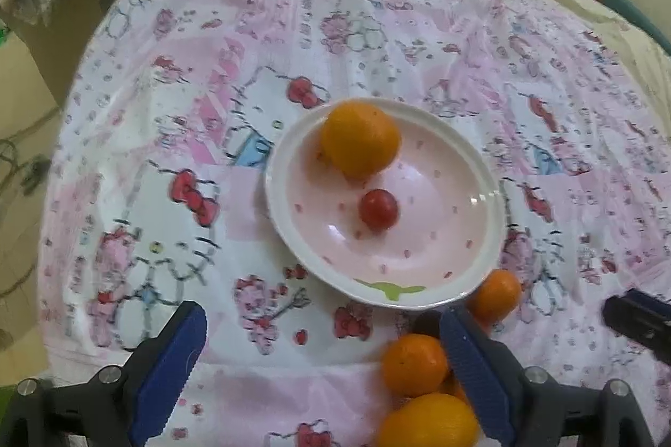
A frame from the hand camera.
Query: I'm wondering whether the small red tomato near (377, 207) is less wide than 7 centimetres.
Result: Yes.
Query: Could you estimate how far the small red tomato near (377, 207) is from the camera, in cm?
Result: ~24.3 centimetres.
